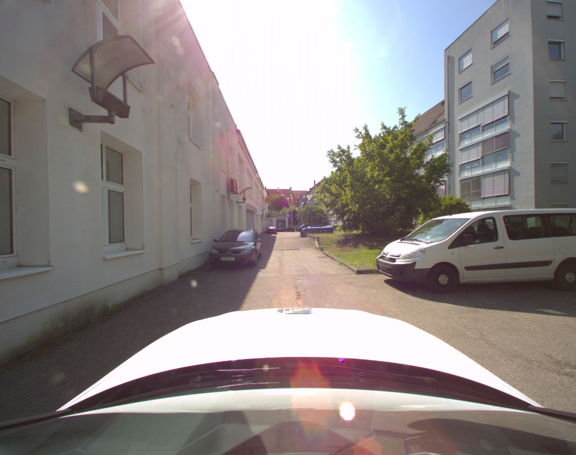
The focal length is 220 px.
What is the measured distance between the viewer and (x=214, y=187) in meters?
10.1

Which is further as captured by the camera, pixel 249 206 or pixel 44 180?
pixel 249 206

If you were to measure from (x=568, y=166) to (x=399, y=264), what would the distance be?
72.6 ft

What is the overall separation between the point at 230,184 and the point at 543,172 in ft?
74.9

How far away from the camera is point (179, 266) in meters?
6.69

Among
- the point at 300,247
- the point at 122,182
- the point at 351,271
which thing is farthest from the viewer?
the point at 300,247

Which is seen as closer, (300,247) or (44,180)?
(44,180)

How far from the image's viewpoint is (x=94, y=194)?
369 centimetres

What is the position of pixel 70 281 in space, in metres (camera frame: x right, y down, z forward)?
(-3.33, 0.82, 3.24)

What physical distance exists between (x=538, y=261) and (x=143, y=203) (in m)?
9.29

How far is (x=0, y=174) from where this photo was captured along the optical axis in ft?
9.98

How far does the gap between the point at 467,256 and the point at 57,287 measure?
7.59 meters

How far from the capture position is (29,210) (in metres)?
2.98

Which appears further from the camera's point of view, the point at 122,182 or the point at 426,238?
the point at 426,238

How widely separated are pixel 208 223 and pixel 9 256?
21.9ft

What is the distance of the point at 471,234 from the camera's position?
5.80m

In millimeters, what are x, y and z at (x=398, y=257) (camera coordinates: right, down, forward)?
(2569, 737, 5185)

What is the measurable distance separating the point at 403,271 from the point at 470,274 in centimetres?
148

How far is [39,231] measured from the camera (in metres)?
3.01

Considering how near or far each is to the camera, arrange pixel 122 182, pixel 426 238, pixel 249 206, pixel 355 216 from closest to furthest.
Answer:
pixel 122 182, pixel 426 238, pixel 355 216, pixel 249 206

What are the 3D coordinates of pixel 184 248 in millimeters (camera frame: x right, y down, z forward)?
(-3549, 731, 7106)

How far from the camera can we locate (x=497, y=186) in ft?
61.2

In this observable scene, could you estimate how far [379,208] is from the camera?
1566 centimetres
